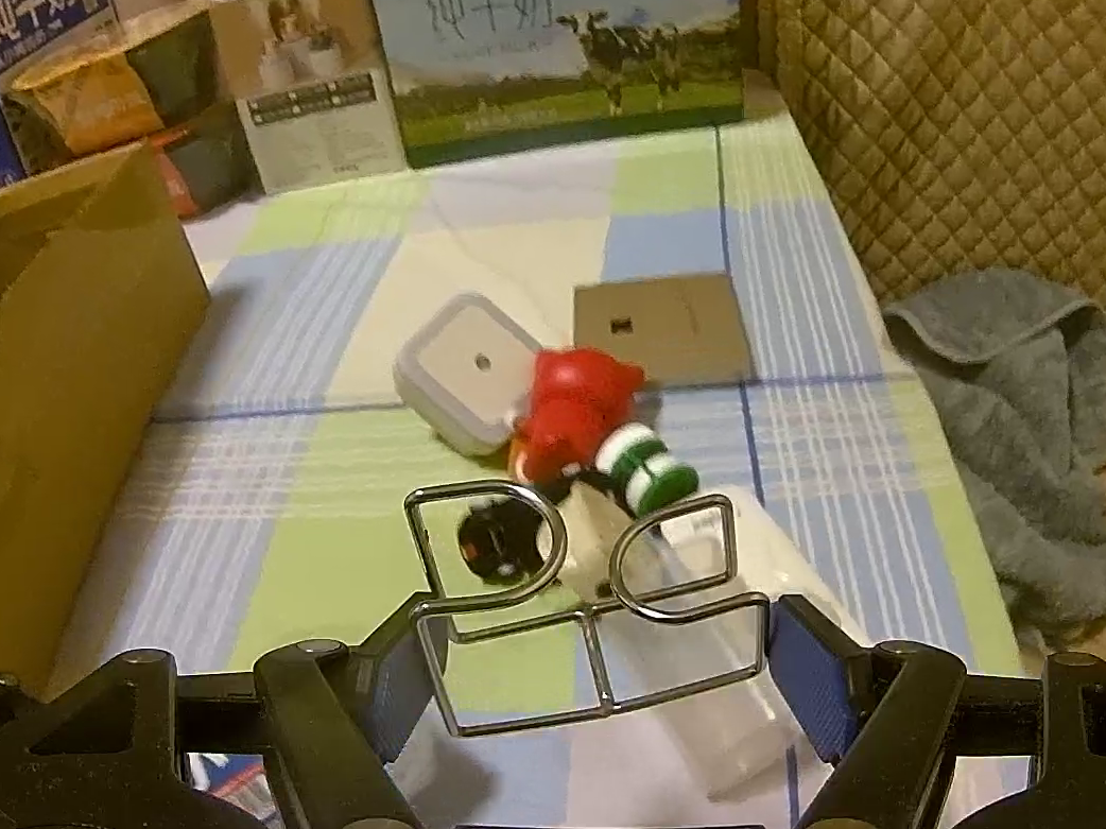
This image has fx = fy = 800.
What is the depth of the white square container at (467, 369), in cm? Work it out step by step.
True span: about 6.7 cm
Edges: (432, 428), (518, 322)
Span in pixels = sqrt((518 - 432)^2 + (428 - 322)^2) = 136 px
Distance from the camera = focal length * true span / span in pixels = 800 * 6.7 / 136 = 39.4 cm
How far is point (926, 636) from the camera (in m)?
0.275
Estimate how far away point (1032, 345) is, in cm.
69.7
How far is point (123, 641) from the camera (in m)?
0.305
